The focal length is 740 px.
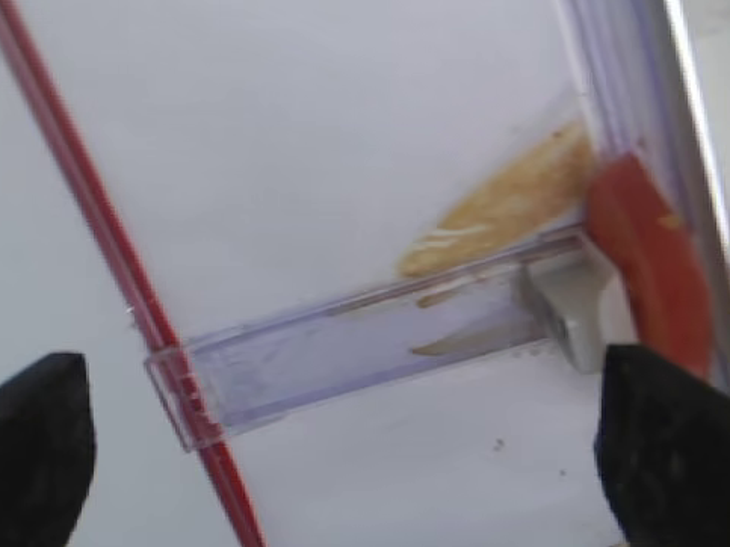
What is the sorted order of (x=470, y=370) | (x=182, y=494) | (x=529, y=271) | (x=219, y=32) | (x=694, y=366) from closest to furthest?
(x=694, y=366), (x=219, y=32), (x=529, y=271), (x=470, y=370), (x=182, y=494)

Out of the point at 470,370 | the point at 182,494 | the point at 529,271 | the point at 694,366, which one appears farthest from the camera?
the point at 182,494

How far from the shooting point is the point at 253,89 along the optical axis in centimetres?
22.8

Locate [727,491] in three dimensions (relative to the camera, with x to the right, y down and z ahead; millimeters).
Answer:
(42, 25, 89)

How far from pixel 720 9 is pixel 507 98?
0.213 feet

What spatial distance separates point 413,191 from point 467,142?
0.076ft

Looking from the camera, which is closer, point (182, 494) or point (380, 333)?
point (380, 333)

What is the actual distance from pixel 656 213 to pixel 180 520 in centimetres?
20.7

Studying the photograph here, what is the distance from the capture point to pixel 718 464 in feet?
0.298

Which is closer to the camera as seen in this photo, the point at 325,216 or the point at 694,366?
the point at 694,366

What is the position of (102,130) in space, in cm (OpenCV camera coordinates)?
(-8.4, -4.6, 23.3)

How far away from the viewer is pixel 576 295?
217mm

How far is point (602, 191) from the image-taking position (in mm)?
209

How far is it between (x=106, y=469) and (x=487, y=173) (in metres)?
0.178

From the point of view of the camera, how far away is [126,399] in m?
0.270

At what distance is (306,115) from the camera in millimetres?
231

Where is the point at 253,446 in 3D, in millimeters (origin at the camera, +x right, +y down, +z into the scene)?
(-41, 64, 277)

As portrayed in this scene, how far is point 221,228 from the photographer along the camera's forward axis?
245mm

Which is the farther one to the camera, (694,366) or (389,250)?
(389,250)

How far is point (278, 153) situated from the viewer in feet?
0.774

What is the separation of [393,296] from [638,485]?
14.8 cm

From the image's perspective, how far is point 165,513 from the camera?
28.8 centimetres

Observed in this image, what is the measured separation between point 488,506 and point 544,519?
0.85 inches
